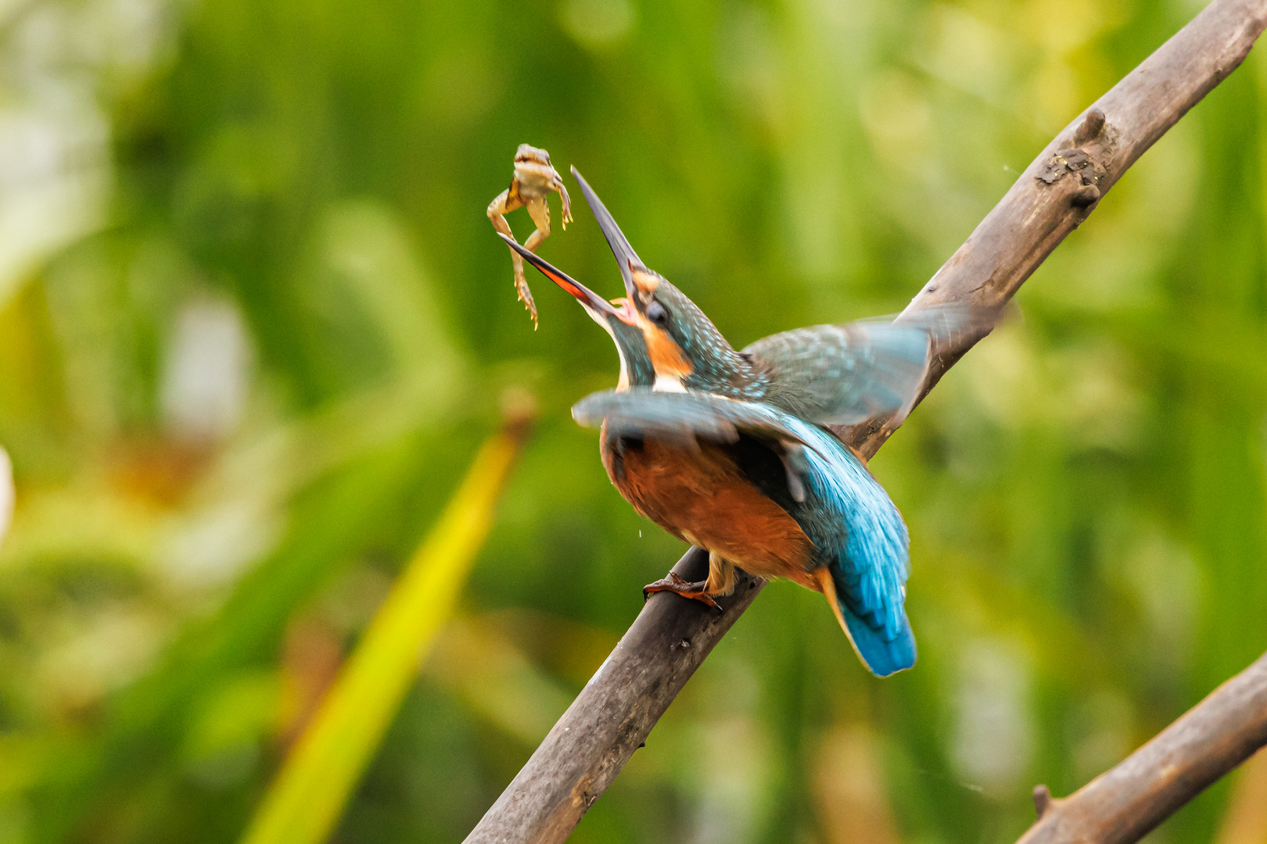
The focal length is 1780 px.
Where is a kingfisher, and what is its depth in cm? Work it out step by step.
Pixel: (756, 445)
Endpoints: (510, 239), (913, 664)
Size in pixels = √((913 - 510)² + (664 - 239)²) = 586 px
True size ≈ 16.3 cm
Depth = focal length · true size / size in pixels = 1780 · 16.3 / 586 = 49.5 cm
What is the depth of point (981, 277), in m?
0.52
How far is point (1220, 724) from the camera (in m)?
0.43
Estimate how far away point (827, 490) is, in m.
0.50
